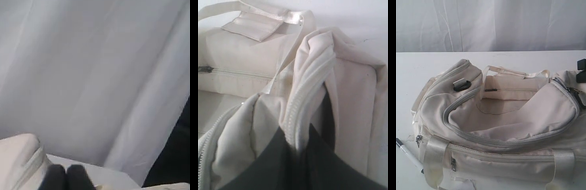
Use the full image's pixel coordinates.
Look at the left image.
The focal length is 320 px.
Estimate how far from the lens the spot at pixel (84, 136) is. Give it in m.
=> 1.001 m
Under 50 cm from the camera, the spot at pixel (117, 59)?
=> No
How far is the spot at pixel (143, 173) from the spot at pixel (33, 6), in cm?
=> 68.4 cm
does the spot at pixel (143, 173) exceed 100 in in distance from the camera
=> No
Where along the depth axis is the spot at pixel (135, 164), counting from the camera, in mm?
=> 1105 mm
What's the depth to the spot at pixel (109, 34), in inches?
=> 34.7 in
